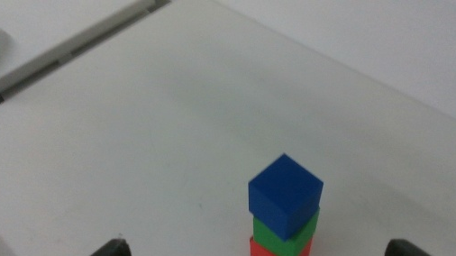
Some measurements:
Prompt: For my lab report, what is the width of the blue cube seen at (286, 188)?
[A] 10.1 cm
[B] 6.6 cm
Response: [B] 6.6 cm

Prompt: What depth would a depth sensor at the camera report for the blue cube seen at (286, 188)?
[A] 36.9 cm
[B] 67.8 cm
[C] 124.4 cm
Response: [A] 36.9 cm

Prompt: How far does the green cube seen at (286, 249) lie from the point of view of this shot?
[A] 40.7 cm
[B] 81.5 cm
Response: [A] 40.7 cm

